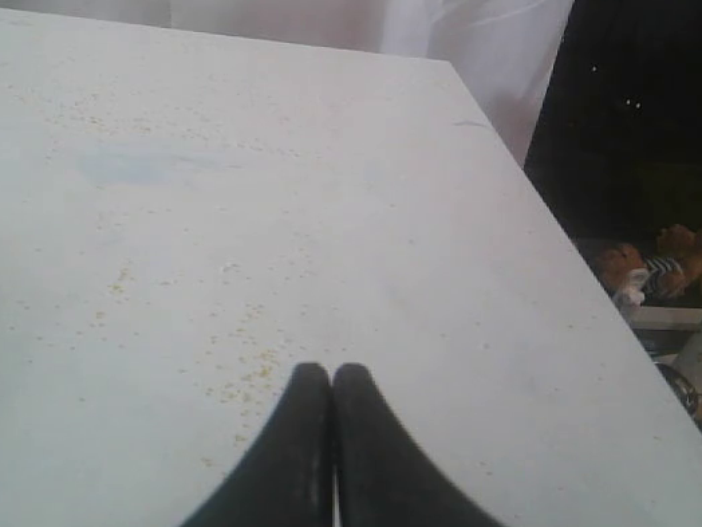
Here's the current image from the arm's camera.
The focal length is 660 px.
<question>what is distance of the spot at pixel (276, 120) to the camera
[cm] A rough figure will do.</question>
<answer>Estimated at 56 centimeters.</answer>
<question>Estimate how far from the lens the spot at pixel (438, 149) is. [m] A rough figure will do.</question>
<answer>It's about 0.57 meters away.</answer>
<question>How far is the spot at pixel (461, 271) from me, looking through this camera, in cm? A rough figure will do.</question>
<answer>It's roughly 44 centimeters from the lens.</answer>
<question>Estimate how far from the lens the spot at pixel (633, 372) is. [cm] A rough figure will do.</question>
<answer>Roughly 39 centimeters from the viewpoint.</answer>
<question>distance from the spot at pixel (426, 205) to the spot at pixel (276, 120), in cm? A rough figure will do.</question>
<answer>Roughly 16 centimeters in a straight line.</answer>
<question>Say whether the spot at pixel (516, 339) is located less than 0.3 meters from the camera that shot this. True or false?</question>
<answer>false</answer>
